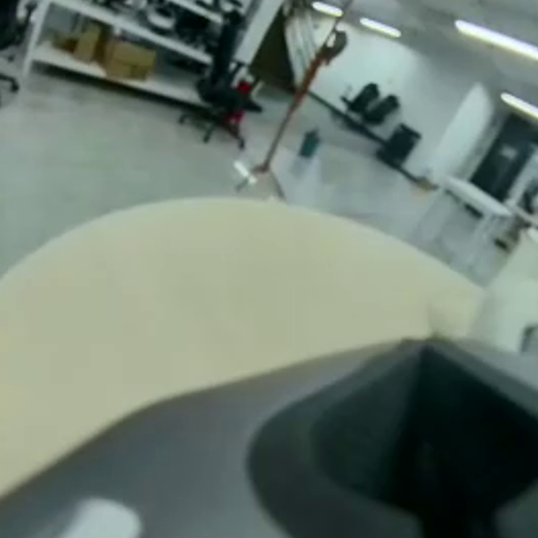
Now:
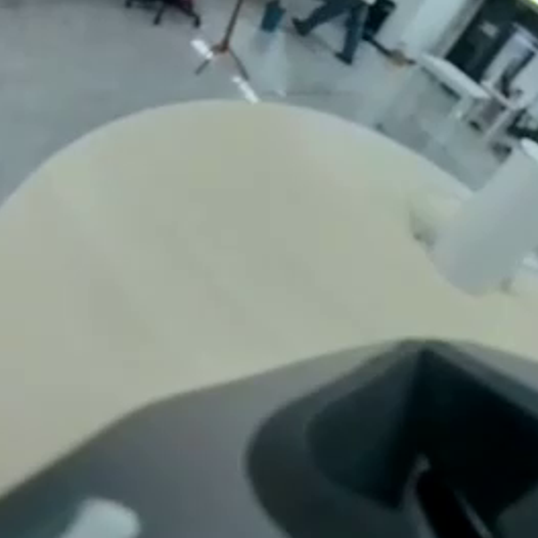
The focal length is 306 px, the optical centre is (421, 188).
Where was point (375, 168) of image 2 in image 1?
[395, 270]
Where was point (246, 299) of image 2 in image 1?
[258, 364]
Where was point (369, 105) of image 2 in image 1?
[395, 225]
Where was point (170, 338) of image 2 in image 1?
[180, 380]
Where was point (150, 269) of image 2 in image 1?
[175, 319]
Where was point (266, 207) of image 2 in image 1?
[289, 291]
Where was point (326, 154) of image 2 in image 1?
[349, 254]
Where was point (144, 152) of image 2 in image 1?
[187, 229]
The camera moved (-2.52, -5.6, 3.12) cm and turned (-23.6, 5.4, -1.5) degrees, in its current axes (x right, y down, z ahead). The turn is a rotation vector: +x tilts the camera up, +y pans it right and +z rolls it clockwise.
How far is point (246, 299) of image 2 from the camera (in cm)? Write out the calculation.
Match in image 1: (258, 364)
Lens distortion: too large to triangulate
Depth by eye ≈ 28.3 cm
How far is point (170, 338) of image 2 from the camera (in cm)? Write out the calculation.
Match in image 1: (180, 380)
Lens distortion: too large to triangulate
Depth by eye ≈ 20.8 cm
